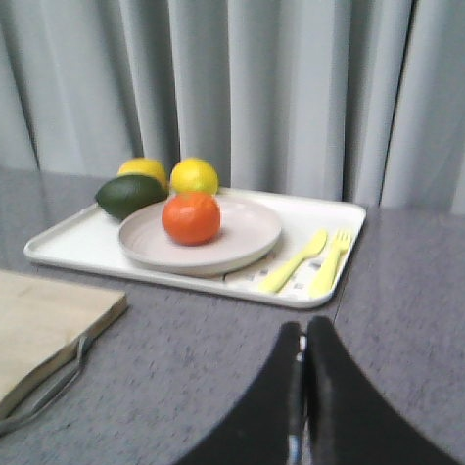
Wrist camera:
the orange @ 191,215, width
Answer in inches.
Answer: Approximately 2.7 in.
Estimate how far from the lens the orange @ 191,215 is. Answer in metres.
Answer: Approximately 0.573 m.
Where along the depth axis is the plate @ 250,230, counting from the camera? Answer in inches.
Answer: Approximately 25.6 in.
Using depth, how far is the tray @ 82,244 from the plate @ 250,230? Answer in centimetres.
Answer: Approximately 20.9 cm.
